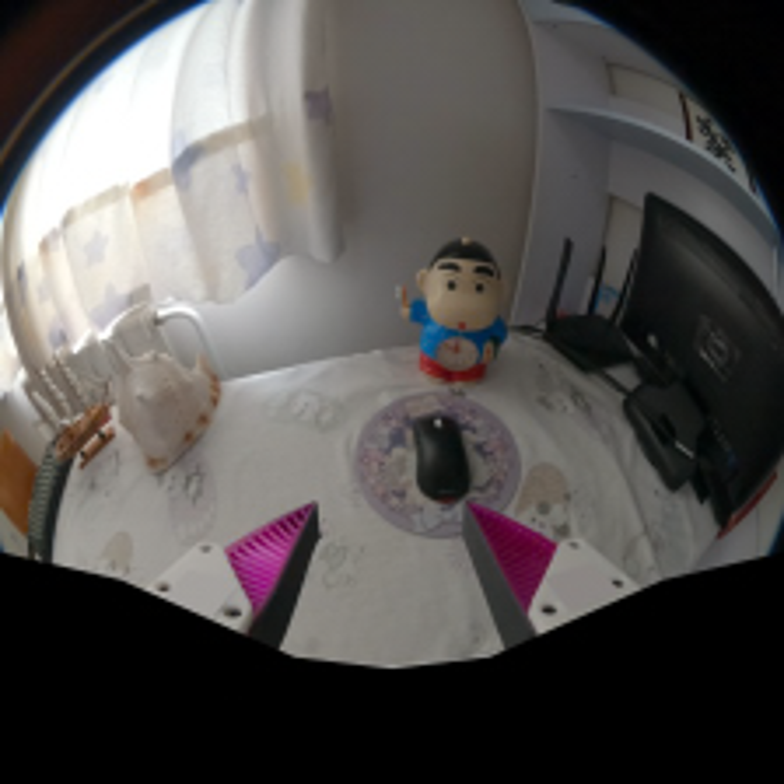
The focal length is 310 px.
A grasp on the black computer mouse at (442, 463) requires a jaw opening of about 6.1 cm.
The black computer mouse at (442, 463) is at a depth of 36.0 cm.
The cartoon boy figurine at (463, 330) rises 21.5 cm from the table.
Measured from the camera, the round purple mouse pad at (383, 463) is 39.7 cm away.
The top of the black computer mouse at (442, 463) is 3.6 cm above the table.
